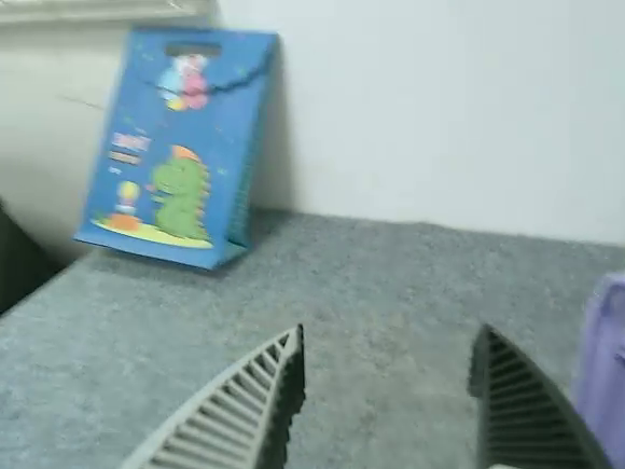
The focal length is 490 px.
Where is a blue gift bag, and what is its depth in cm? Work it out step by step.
Position in the image: (168, 194)
Edge pixels: (158, 257), (204, 30)
Span in the image = sqrt((204 - 158)^2 + (257 - 30)^2) = 232 px
Actual span: about 26.1 cm
Distance from the camera = focal length * actual span / span in the image = 490 * 26.1 / 232 = 55.1 cm
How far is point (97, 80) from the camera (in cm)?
65.1
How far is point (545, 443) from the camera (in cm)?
8.5
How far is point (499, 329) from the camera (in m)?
0.427
